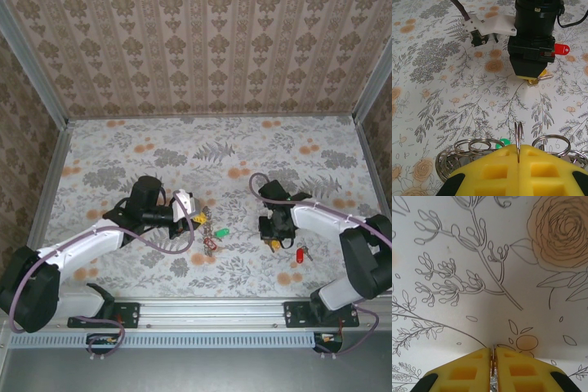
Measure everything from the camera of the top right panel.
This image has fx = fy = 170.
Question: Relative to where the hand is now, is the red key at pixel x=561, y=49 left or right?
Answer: Right

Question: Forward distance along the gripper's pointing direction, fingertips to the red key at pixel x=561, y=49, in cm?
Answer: 30.3 centimetres

